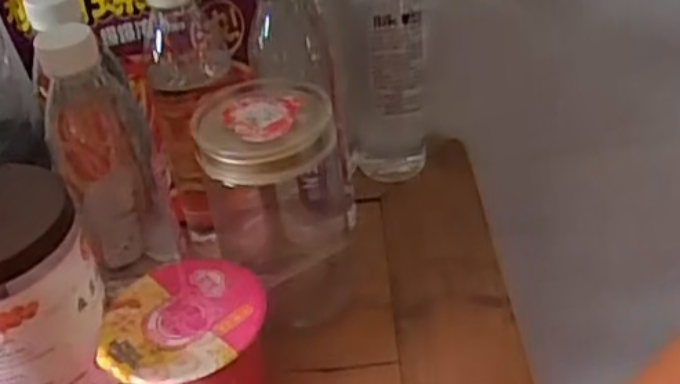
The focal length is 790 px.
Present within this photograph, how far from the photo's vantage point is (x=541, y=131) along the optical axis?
76.4 cm

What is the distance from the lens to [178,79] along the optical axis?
56.7 centimetres

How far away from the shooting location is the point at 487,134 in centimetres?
73.8

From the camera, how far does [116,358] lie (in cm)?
46.1

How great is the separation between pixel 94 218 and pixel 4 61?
174 mm

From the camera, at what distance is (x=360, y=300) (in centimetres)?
56.2

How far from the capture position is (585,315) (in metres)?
0.946

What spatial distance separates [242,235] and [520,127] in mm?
307

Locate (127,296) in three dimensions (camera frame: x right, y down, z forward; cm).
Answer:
(-13.1, 6.4, 50.1)

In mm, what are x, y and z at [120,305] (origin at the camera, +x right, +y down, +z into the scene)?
(-134, 70, 497)

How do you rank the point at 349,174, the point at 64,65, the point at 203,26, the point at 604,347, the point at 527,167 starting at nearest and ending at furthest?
the point at 64,65 → the point at 203,26 → the point at 349,174 → the point at 527,167 → the point at 604,347

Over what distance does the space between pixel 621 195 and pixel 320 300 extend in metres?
0.433

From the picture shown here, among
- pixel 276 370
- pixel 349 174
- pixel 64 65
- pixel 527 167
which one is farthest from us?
pixel 527 167

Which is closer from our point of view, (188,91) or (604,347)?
(188,91)

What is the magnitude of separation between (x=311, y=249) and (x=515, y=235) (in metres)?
0.333

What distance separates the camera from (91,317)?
18.77 inches

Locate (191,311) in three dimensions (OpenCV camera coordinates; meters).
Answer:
(-0.090, 0.072, 0.488)

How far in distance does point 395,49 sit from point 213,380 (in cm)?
30.5

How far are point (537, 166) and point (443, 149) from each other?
15.3cm

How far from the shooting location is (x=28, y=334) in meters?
0.447

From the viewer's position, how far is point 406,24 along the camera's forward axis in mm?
611

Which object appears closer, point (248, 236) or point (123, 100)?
point (123, 100)

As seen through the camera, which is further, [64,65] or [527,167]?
[527,167]
